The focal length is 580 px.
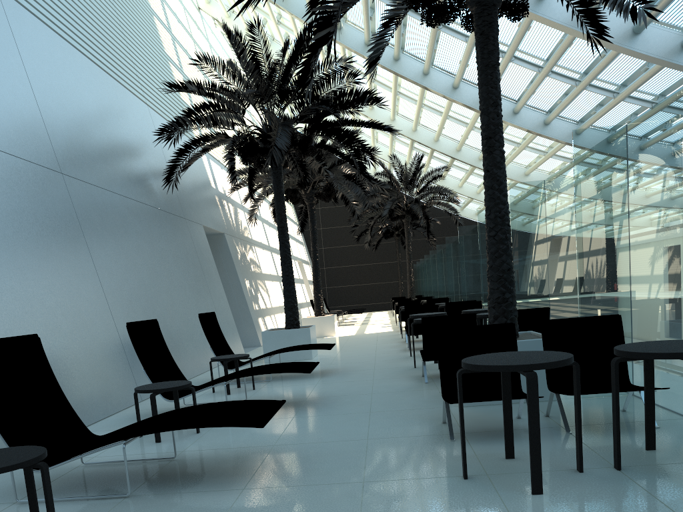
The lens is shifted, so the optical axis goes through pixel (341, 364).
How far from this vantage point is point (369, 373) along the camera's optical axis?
357 inches

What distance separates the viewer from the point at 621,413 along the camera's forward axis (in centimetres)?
518

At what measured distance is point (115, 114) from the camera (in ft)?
34.6

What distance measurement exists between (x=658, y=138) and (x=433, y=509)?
3.88 m

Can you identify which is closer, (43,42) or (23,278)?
(23,278)

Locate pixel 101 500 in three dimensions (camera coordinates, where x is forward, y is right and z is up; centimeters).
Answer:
(400, -165, -94)

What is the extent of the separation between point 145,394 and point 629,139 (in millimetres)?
6765

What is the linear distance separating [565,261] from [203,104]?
26.3 ft

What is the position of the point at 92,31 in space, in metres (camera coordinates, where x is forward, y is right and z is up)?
(10.71, -4.59, 6.14)

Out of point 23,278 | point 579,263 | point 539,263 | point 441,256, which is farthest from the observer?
point 441,256

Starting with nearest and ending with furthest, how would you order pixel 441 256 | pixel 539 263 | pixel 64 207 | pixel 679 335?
pixel 679 335
pixel 64 207
pixel 539 263
pixel 441 256

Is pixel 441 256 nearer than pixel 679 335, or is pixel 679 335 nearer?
pixel 679 335

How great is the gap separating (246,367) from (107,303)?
3.69 meters

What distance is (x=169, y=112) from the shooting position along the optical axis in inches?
558

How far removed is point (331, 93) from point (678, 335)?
28.1 ft

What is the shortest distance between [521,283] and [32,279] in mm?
6456

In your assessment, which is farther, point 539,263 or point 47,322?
point 539,263

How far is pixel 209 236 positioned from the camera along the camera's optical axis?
16077 millimetres

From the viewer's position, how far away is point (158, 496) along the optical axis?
13.0 feet

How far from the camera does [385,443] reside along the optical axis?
16.0 feet

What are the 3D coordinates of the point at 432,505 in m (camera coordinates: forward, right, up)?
(3.38, 0.53, -0.82)

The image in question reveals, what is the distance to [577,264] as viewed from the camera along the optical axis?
5.76 m

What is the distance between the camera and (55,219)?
737 cm
